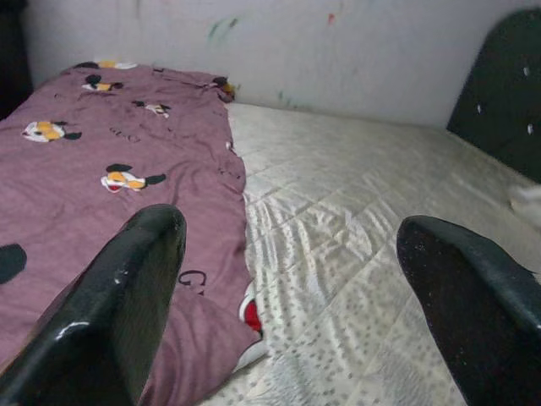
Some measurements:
The range from the camera to the mauve cartoon-mouse-print blanket at [101, 194] is 68.6 centimetres.
The camera is separated from the spot at pixel [146, 240] by 7.6 centimetres.
Seen from the camera, the spot at pixel [211, 86] lies at a depth of 135.7 centimetres.
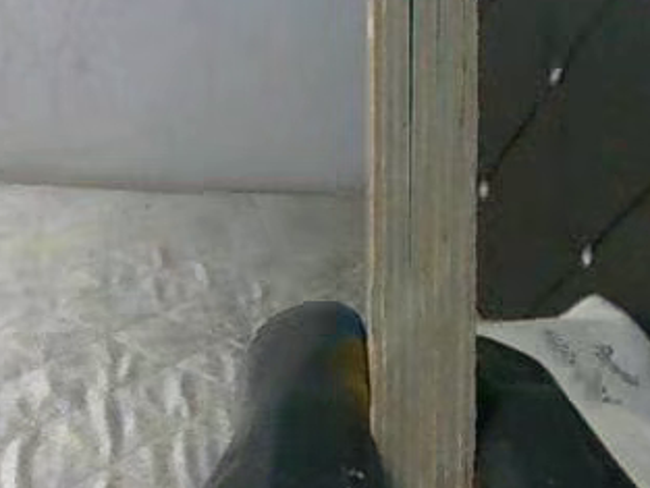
The range from the camera to the book at [424, 217] is 7.2 centimetres.
The camera is separated from the spot at pixel [17, 246] by 120.9 centimetres.
Seen from the camera, the spot at pixel [590, 256] lies at a depth of 92.2 centimetres.
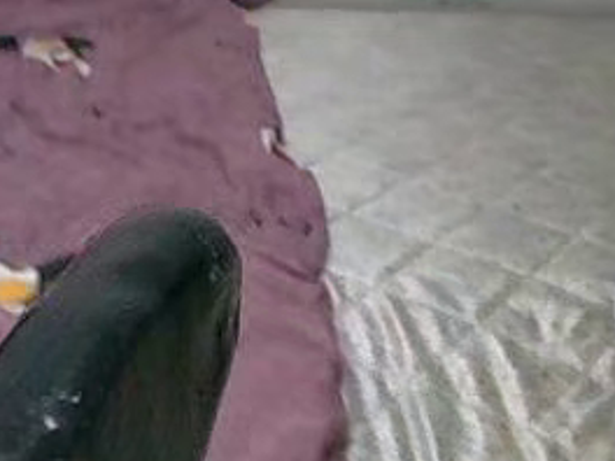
The range from the camera to the spot at pixel [317, 264] is 80.2 centimetres.
The camera is separated from the spot at pixel [203, 166] by 93.2 centimetres.
Seen from the camera, the spot at pixel [385, 285] lies at a depth of 80.0 centimetres.
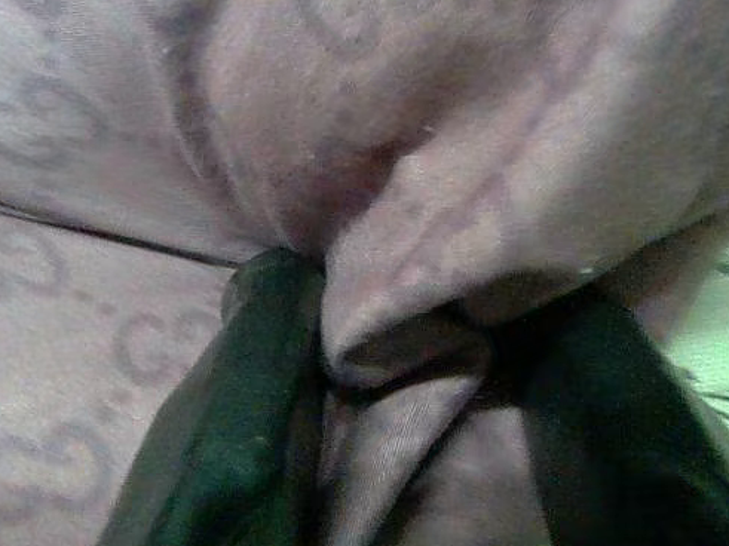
The range from the camera to the spot at pixel [333, 17] is 6.0 centimetres.
The camera is separated from the blanket at [385, 95] by 6.0 centimetres.
Seen from the camera, the spot at pixel [459, 493] lies at a depth of 8.3 centimetres.
